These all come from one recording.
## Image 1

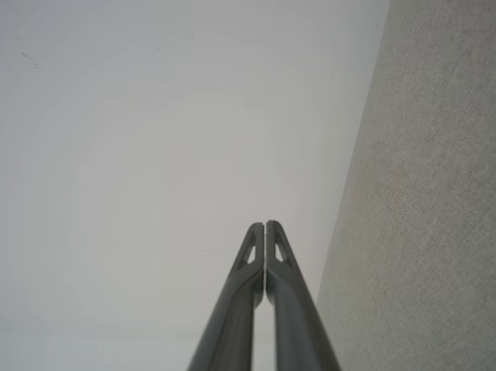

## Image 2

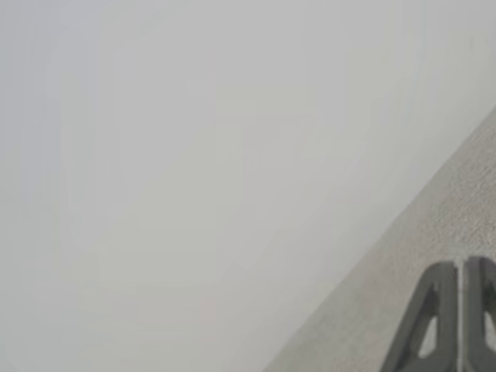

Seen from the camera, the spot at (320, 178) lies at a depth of 0.665 m.
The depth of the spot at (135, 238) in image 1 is 0.572 m.
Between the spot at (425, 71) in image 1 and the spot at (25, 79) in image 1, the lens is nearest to the spot at (425, 71) in image 1.
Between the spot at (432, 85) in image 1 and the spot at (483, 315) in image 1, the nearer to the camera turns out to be the spot at (483, 315) in image 1.
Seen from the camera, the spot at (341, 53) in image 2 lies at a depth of 0.589 m.
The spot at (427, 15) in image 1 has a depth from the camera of 0.211 m.
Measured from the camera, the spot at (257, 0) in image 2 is 0.579 m away.
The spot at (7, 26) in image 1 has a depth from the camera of 0.410 m.
